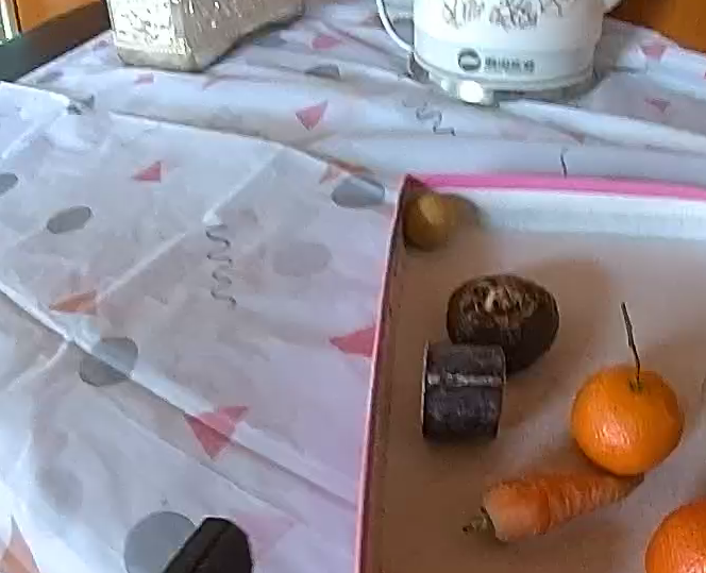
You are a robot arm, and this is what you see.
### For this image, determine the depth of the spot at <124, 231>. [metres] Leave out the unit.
0.373

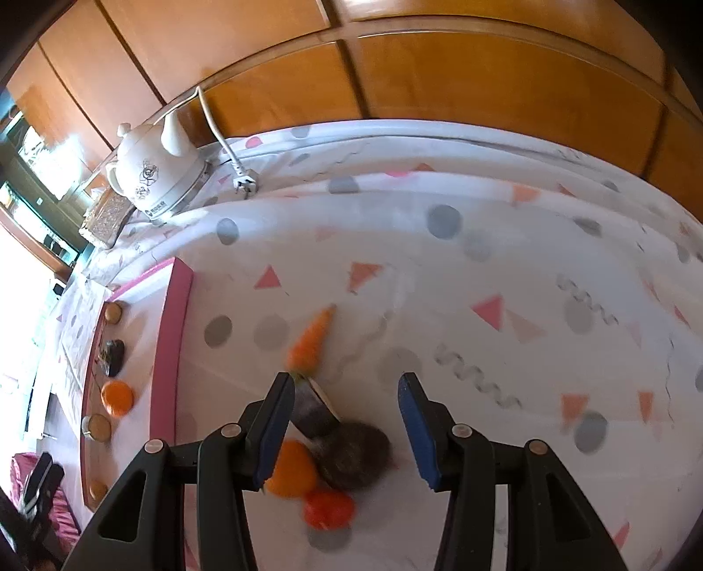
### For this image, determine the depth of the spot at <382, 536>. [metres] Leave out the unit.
0.122

